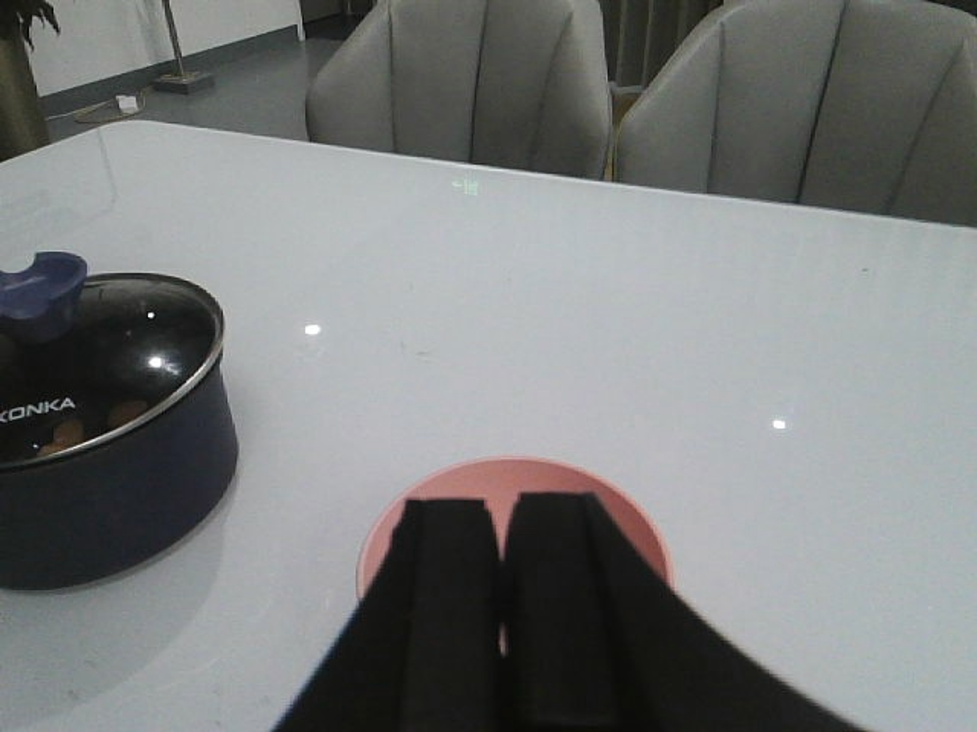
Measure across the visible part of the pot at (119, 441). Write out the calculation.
Real size ≈ 17.8 cm
Edges: (119, 273), (119, 571)
Size in pixels = 571 - 273 = 298 px
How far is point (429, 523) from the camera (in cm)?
10.2
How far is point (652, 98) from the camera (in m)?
1.017
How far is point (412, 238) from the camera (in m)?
0.744
